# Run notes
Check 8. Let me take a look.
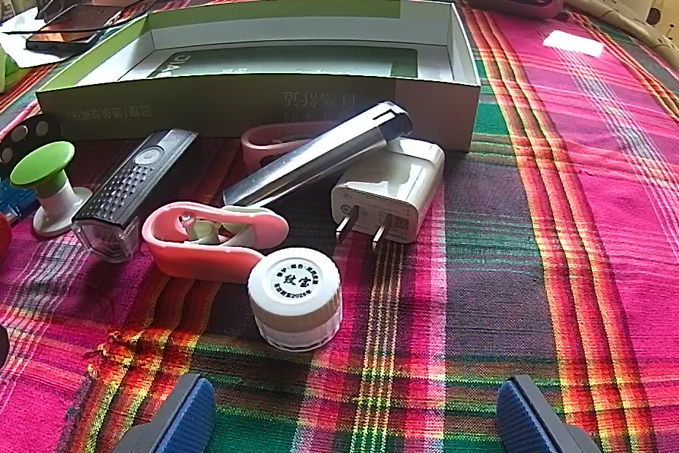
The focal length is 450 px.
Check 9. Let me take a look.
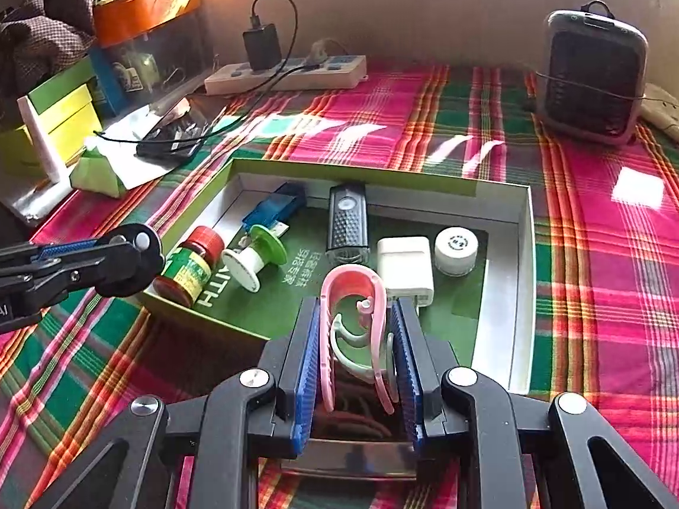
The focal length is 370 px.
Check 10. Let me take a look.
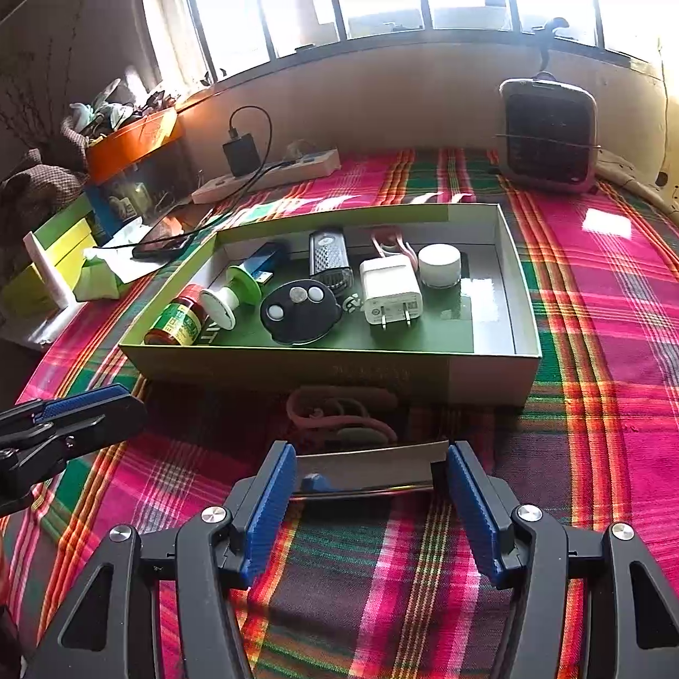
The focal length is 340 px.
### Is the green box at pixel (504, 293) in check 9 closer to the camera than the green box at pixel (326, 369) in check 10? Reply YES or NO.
NO.

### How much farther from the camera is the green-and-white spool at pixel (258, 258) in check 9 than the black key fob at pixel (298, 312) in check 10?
38 millimetres.

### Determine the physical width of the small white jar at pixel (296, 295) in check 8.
Around 26 millimetres.

